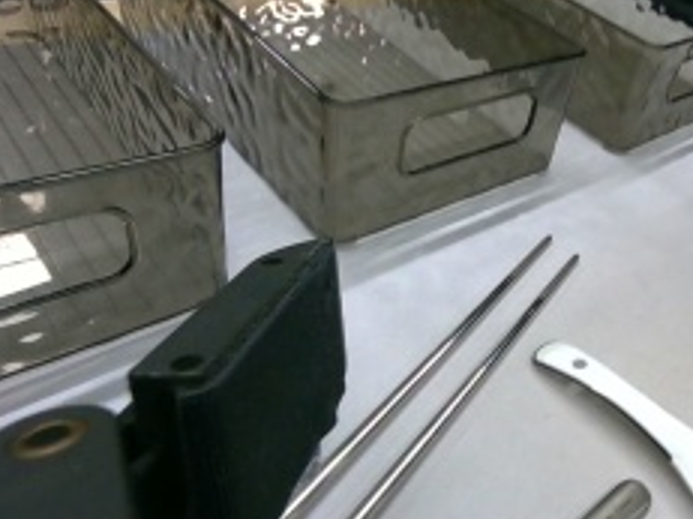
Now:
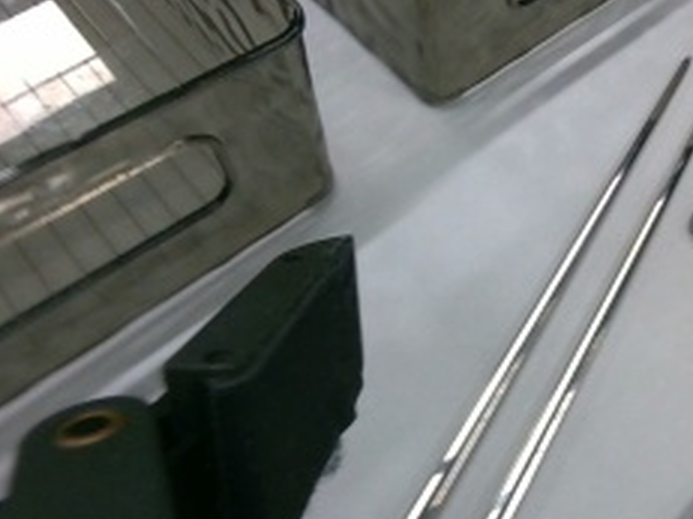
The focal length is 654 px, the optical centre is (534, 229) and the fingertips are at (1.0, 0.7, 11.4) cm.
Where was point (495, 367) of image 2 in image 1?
[334, 455]
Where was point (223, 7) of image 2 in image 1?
[166, 140]
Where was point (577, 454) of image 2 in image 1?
out of view
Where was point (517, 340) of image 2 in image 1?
[359, 433]
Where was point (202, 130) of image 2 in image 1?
[121, 204]
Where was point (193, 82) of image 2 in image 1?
[123, 165]
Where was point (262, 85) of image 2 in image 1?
[180, 180]
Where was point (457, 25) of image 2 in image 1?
[353, 179]
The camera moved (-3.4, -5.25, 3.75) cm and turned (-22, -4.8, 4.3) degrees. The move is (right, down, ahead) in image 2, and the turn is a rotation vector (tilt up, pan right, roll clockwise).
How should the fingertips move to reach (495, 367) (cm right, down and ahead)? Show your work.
In image 1: (334, 455)
Lens distortion: small
With the camera's turn undone = (334, 455) rotated by (22, 4.8, -4.3) degrees = (409, 205)
Shift in y = 205 - 367 = -162 px
Pixels from centre = 205 - 229 = -24 px
Depth = (focal length * move down - pixels from centre * move ahead) / shift = (654 * (-5.25) - (-24) * 3.75) / (-162) = (-3433.5 - (-90)) / (-162) = -3343.5 / (-162) = 20.6 cm
Right of the camera = (x - centre x) * depth / focal length = (495 - 534) * 20.6 / 654 = -1.2 cm
Down from the camera = (y - centre y) * depth / focal length = (367 - 229) * 20.6 / 654 = 4.3 cm
Offset = (right, down, depth) - fingertips = (-1.2, 4.3, 20.6) - (1.0, 0.7, 11.4) = (-2.2, 3.6, 9.2) cm
Would the fingertips close on that exact spot? no
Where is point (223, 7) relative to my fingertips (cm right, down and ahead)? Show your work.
In image 1: (166, 140)
Lens distortion: small
With the camera's turn undone = (166, 140) rotated by (22, 4.8, -4.3) degrees = (179, -103)
Shift in y = -103 - 7 = -110 px
Pixels from centre = -103 - 229 = -332 px
Depth = (focal length * move down - pixels from centre * move ahead) / shift = (654 * (-5.25) - (-332) * 3.75) / (-110) = (-3433.5 - (-1245)) / (-110) = -2188.5 / (-110) = 19.9 cm
Right of the camera = (x - centre x) * depth / focal length = (223 - 534) * 19.9 / 654 = -9.5 cm
Down from the camera = (y - centre y) * depth / focal length = (7 - 229) * 19.9 / 654 = -6.8 cm
Offset = (right, down, depth) - fingertips = (-9.5, -6.8, 19.9) - (1.0, 0.7, 11.4) = (-10.5, -7.5, 8.5) cm
Would the fingertips close on that exact spot? no
